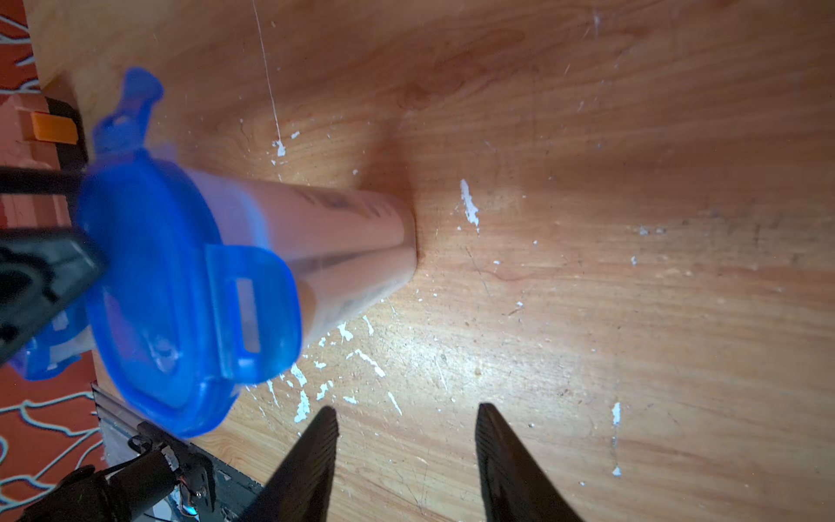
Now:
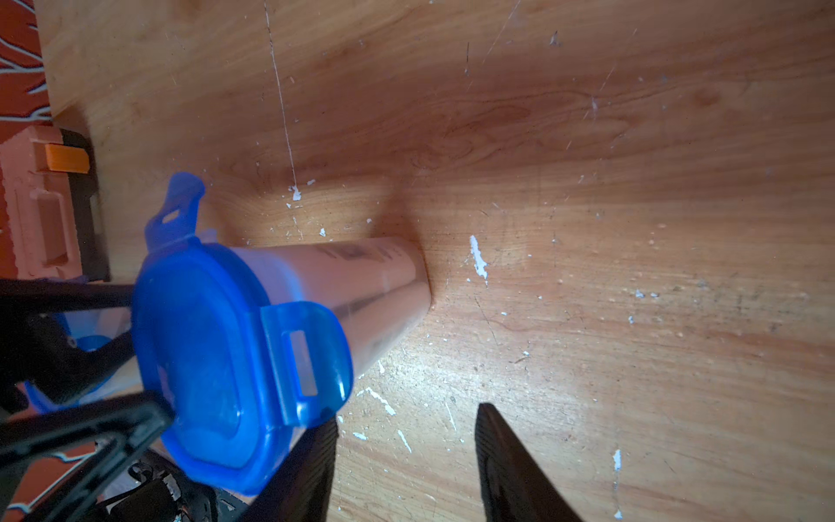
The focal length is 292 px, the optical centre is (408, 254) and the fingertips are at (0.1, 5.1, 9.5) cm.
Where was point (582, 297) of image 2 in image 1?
[581, 238]
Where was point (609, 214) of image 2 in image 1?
[612, 143]
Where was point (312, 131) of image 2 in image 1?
[295, 78]
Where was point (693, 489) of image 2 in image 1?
[698, 441]
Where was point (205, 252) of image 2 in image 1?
[153, 168]
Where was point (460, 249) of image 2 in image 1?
[450, 196]
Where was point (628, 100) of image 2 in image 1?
[635, 9]
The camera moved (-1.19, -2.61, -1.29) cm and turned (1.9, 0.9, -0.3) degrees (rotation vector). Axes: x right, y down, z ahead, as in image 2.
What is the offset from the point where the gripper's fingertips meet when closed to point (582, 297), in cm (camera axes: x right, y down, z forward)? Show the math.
Same point in image 1: (581, 238)
Lens distortion: small, but non-square pixels can throw off triangulation
Estimated depth ≈ 17.5 cm
Right of the camera ≈ 10.5 cm
Down from the camera ≈ 2.4 cm
Offset = (right, down, depth) - fingertips = (10.5, 2.4, 17.5) - (0.1, 5.1, 9.5) = (10.4, -2.7, 8.0) cm
If I closed now, would that point be between the fingertips? no
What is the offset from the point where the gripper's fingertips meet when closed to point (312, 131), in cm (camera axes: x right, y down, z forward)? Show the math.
Same point in image 1: (295, 78)
Lens distortion: small, but non-square pixels can throw off triangulation
Estimated depth ≈ 25.5 cm
Right of the camera ≈ -8.3 cm
Down from the camera ≈ -10.0 cm
Offset = (right, down, depth) - fingertips = (-8.3, -10.0, 25.5) - (0.1, 5.1, 9.5) = (-8.4, -15.1, 16.0) cm
If I closed now, would that point be between the fingertips? no
